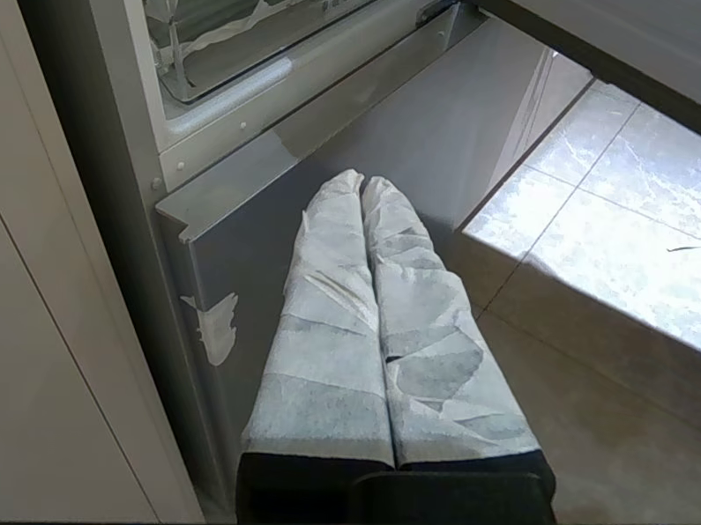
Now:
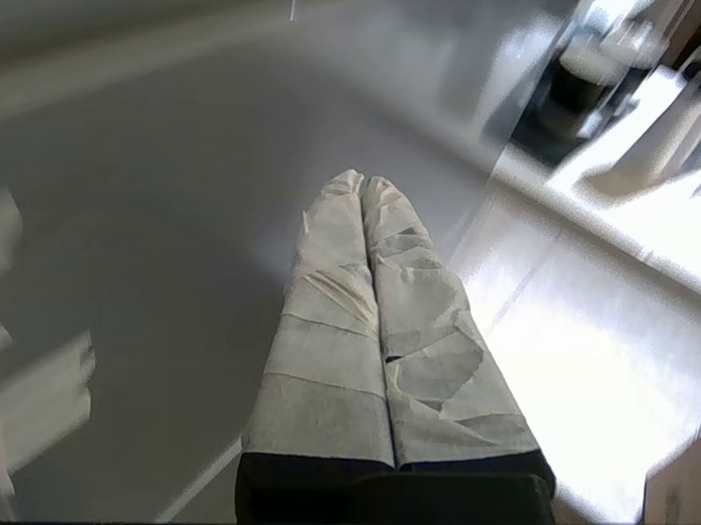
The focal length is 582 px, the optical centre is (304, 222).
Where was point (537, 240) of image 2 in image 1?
[617, 113]
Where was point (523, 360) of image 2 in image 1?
[604, 219]
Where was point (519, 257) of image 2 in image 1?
[599, 130]
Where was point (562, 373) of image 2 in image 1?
[645, 228]
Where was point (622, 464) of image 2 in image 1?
out of view
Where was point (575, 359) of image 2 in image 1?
[660, 216]
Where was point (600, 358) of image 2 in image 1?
[687, 214]
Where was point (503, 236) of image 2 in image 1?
[580, 111]
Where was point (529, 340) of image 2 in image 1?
[610, 201]
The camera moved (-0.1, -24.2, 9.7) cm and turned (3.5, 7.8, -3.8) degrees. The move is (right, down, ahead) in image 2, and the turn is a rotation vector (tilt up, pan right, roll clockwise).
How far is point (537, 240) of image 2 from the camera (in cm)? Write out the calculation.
Same point in image 1: (617, 113)
Lens distortion: small
With the camera's turn undone = (617, 113) rotated by (-3.5, -7.8, 3.8) degrees = (524, 172)
Parallax in y = 172 - 240 = -68 px
Pixels from centre = 172 - 222 = -50 px
Depth = (focal length * move down - pixels from centre * move ahead) / parallax = (582 * (-24.2) - (-50) * 9.7) / (-68) = (-14084.4 - (-485)) / (-68) = -13599.4 / (-68) = 200.0 cm
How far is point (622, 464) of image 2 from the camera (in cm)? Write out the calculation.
Same point in image 1: out of view, so can't triangulate
Depth ~ 137.2 cm
